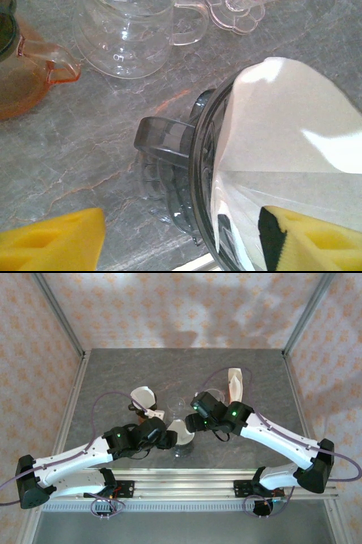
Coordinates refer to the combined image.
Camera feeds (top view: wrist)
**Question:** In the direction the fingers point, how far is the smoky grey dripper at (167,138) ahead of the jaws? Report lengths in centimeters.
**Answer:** ~1.3 centimeters

